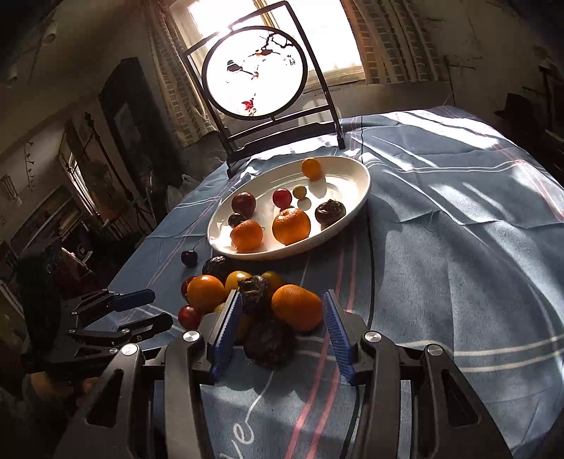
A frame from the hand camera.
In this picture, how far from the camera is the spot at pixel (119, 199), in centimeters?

Approximately 193.9cm.

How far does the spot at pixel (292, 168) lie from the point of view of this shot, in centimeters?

Roughly 40.7cm from the viewpoint.

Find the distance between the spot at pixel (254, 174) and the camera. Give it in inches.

It's roughly 21.3in from the lens.

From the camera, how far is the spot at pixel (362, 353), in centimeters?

About 7.1cm.

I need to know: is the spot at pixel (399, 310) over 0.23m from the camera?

No

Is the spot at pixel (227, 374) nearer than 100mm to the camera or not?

No

